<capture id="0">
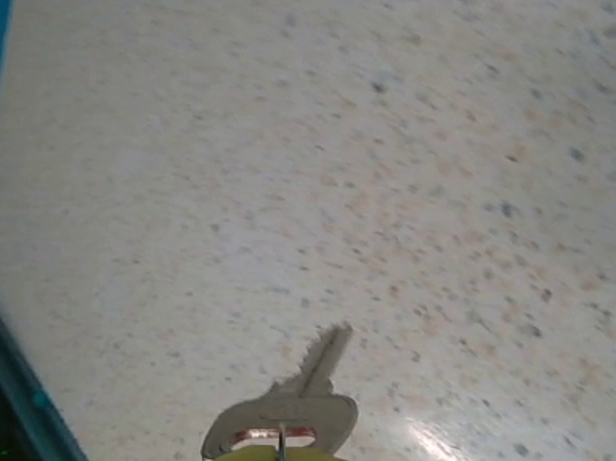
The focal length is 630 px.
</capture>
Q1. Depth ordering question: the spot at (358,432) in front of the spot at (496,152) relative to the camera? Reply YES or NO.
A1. NO

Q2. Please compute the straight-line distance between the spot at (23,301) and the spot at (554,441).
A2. ~438 mm

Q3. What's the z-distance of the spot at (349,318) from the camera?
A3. ~247 mm

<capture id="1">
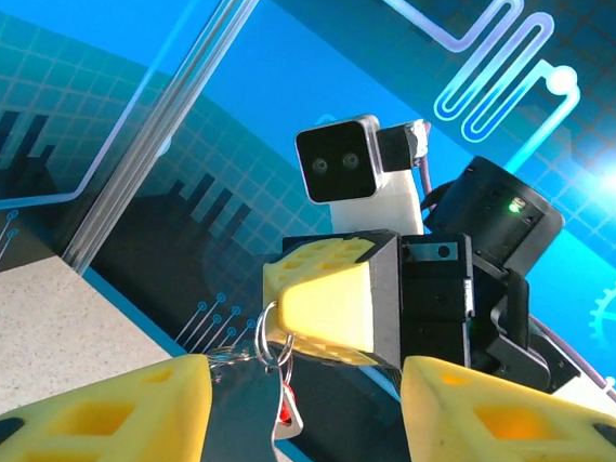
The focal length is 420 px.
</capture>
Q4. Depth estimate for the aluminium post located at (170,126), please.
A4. ~726 mm

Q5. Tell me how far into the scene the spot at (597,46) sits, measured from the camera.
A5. ~588 mm

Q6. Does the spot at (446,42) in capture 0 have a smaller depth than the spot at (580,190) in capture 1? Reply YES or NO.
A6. YES

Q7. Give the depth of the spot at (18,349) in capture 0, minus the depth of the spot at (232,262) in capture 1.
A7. -261 mm

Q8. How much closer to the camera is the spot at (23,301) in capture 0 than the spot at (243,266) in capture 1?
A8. 264 mm

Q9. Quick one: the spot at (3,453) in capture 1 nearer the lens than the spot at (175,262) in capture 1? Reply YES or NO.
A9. YES

